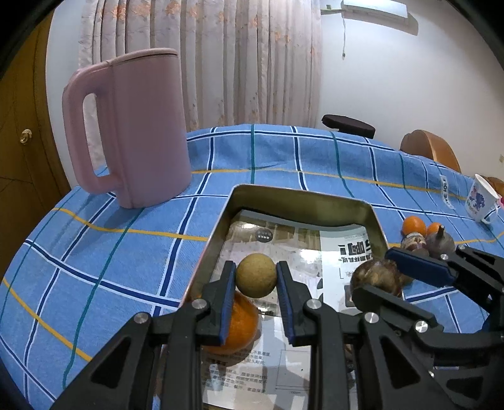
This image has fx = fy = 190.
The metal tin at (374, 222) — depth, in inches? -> ~7 inches
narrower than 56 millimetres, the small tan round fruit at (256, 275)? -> yep
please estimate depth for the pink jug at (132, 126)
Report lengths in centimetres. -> ~18 centimetres
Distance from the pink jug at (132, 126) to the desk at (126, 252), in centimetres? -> ~15 centimetres
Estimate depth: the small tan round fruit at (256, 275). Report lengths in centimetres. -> ~10 centimetres
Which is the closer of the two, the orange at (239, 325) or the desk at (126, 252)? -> the orange
